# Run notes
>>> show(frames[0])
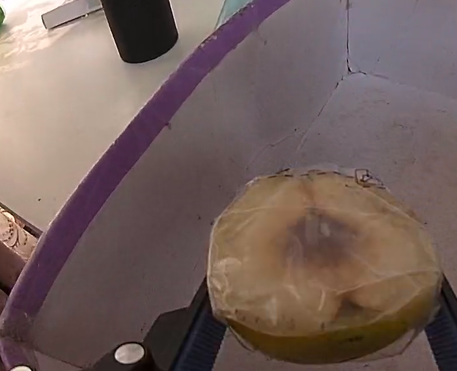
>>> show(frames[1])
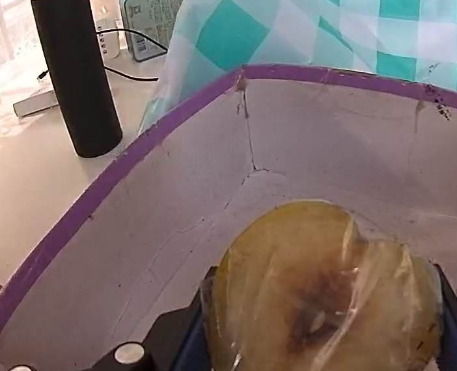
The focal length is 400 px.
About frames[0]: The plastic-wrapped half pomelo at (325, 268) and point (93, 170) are 99 mm apart.
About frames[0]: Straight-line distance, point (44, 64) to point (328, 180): 449 mm.
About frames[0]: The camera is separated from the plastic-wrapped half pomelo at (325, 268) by 92 mm.
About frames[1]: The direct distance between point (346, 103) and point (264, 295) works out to 262 mm.
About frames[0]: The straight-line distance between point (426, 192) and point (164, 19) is 288 mm.
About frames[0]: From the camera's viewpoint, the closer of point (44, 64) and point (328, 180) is point (328, 180).
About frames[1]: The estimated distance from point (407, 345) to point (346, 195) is 290 mm.
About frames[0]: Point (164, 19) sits 369 mm from the camera.
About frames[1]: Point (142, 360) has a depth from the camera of 80 mm.
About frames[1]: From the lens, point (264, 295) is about 96 mm away.
